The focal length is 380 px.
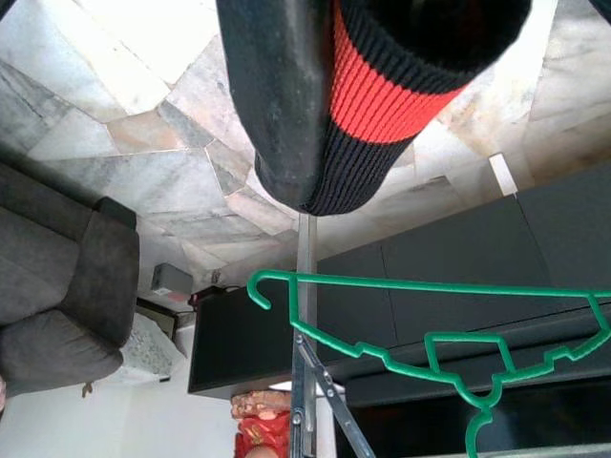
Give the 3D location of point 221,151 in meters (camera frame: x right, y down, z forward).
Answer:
(-0.238, -0.239, 1.060)

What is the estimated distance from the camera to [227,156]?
1.076 meters

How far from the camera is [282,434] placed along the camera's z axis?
1227mm

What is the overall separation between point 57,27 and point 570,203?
1.167 metres

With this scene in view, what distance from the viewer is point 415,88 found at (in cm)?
6.6

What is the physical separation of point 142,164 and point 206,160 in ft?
0.607

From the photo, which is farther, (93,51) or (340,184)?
(93,51)

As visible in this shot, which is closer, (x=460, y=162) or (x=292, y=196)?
(x=292, y=196)

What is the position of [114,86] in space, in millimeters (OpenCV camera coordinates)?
(-446, -350, 876)

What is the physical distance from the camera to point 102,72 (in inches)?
33.43

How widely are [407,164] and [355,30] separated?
44.61 inches

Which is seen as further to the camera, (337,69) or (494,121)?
(494,121)

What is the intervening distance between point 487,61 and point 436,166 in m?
1.163

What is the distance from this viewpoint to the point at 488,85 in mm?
920

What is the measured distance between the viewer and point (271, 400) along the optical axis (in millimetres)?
1231

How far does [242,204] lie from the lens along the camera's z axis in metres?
1.271

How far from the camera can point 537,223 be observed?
34.84 inches
